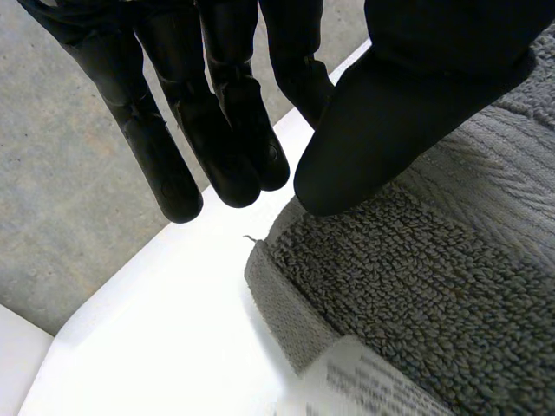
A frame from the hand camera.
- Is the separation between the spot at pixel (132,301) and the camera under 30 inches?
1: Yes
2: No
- 1: Yes
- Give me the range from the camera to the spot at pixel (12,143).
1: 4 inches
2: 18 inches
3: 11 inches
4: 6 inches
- 2: 18 inches
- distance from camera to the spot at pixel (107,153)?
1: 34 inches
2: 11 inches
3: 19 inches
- 3: 19 inches
